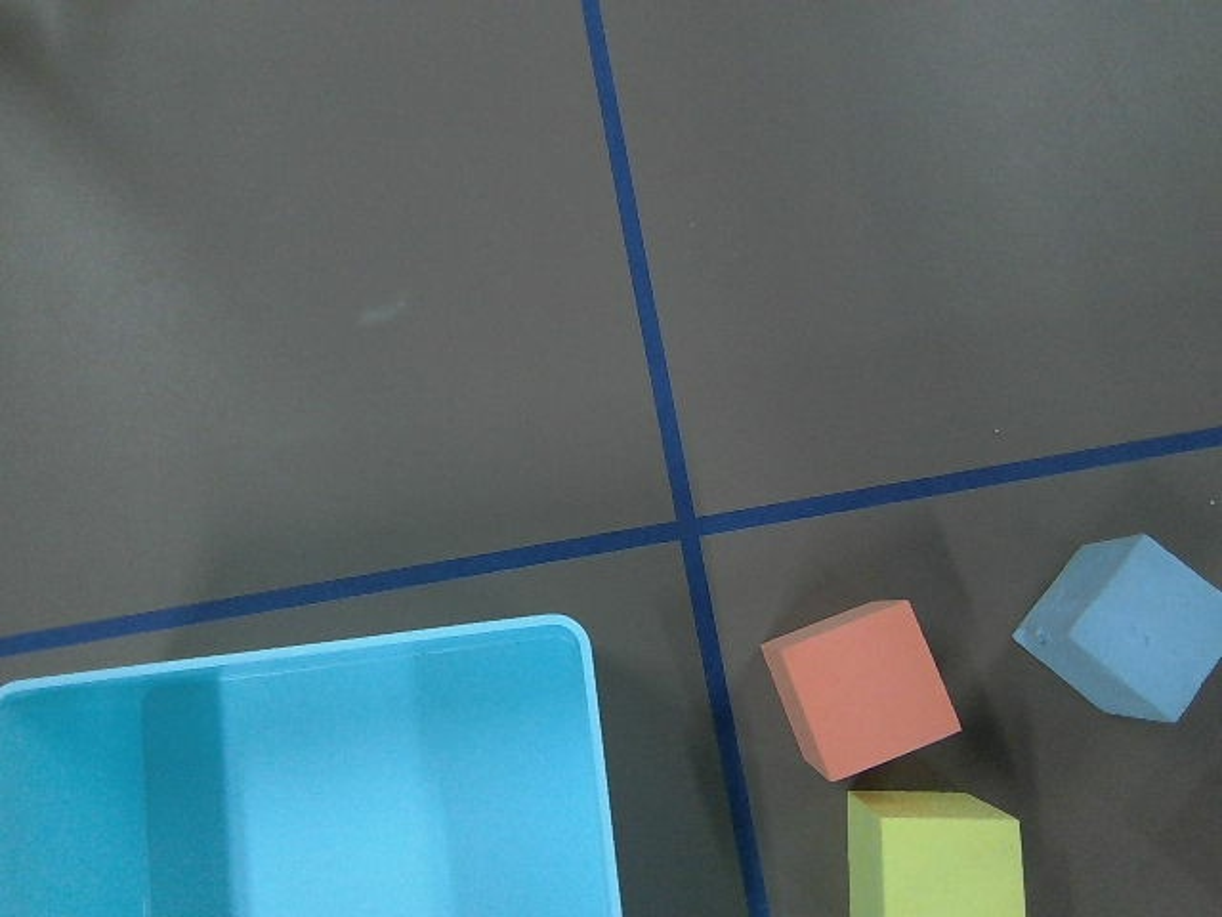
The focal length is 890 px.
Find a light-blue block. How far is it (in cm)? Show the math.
Position in the image: (1127, 625)
Edge pixels: (1083, 693), (1183, 563)
Span in the image = √((1183 − 1083)² + (693 − 563)²) = 164 px
Physical span ≈ 7.9 cm
Distance = focal length × physical span ÷ span in the image = 890 × 7.9 ÷ 164 = 42.9 cm
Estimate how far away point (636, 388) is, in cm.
47.0
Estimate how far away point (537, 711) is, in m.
0.44
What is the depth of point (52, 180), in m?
0.49
